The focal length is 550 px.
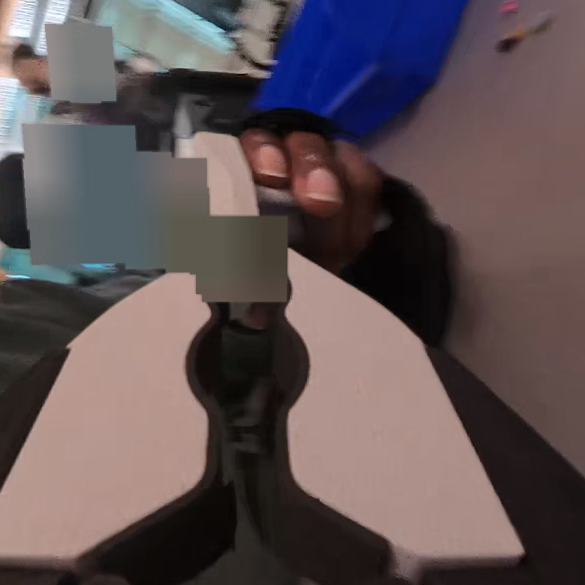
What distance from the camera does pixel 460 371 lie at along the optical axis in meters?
0.09

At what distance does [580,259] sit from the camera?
0.22 meters

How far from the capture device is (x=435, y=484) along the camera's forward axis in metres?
0.07

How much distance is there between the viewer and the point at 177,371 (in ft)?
0.29

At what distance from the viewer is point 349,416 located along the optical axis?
0.272ft

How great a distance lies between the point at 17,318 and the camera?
398mm

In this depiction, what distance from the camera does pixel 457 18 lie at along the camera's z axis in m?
0.45

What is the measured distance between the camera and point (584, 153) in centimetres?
24.9

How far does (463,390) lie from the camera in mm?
89

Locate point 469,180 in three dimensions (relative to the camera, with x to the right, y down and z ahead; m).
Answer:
(0.099, -0.064, 0.324)
